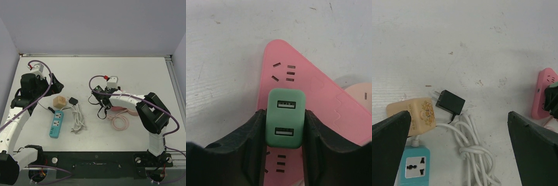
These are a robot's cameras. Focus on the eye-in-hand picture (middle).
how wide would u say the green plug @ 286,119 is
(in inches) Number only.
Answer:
1.0
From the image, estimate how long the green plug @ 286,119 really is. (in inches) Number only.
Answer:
1.6
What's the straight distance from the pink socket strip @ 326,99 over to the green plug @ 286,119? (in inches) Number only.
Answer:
2.2
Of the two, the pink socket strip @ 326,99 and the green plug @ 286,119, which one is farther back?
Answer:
pink socket strip
